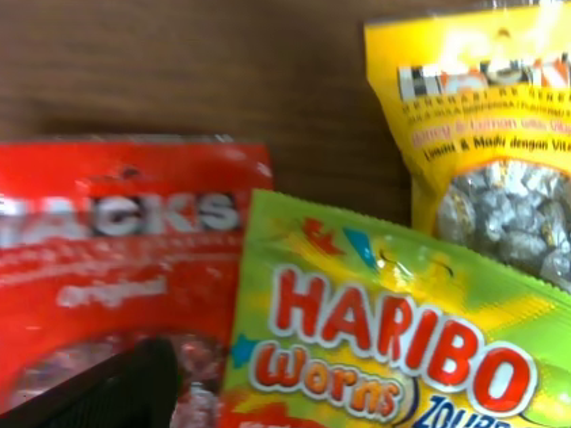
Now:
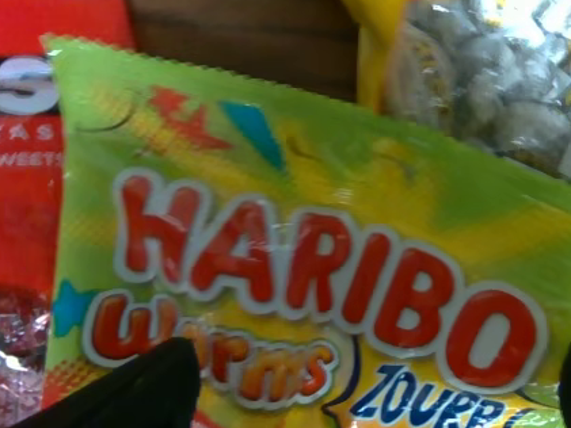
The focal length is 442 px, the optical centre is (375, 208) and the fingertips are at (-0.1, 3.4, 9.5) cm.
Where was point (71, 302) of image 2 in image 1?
[243, 347]
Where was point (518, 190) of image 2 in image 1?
[517, 285]
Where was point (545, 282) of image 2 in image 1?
[535, 343]
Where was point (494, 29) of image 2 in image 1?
[498, 188]
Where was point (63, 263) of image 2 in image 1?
[239, 322]
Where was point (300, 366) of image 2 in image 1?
[381, 395]
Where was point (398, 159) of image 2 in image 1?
[446, 265]
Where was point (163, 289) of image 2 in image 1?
[299, 340]
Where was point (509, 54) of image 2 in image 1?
[507, 202]
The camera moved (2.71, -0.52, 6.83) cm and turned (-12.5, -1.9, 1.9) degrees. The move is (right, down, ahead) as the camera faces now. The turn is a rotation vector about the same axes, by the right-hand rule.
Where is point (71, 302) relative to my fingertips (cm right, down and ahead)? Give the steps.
Same point in image 1: (243, 347)
Lens distortion: small
With the camera's turn undone = (243, 347) rotated by (12.5, 1.9, -1.9) degrees = (267, 249)
Disparity in x = 267 - 71 = 196 px
Pixels from centre = 267 - 375 = -108 px
Depth = (focal length * move right - pixels from centre * move ahead) / disparity = (442 * 2.71 - (-108) * 6.83) / 196 = (1197.82 - (-737.64)) / 196 = 1935.46 / 196 = 9.9 cm
Right of the camera = (x - centre x) * depth / focal length = (71 - 375) * 9.9 / 442 = -6.8 cm
Down from the camera = (y - centre y) * depth / focal length = (302 - 208) * 9.9 / 442 = 2.1 cm
From the fingertips = (right, down, depth) - fingertips = (-6.8, 2.1, 9.9) - (-0.1, 3.4, 9.5) = (-6.7, -1.3, 0.4) cm
If I closed now, would that point be between the fingertips? no
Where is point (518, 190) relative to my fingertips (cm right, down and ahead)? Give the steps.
Same point in image 1: (517, 285)
Lens distortion: small, but the point shifts too little to triangulate reliably
Depth by eye: about 9.0 cm
Right of the camera = (x - centre x) * depth / focal length = (518 - 375) * 9.0 / 442 = 2.9 cm
Down from the camera = (y - centre y) * depth / focal length = (190 - 208) * 9.0 / 442 = -0.4 cm
From the fingertips = (right, down, depth) - fingertips = (2.9, -0.4, 9.0) - (-0.1, 3.4, 9.5) = (3.0, -3.8, -0.5) cm
If I closed now, would that point be between the fingertips? no
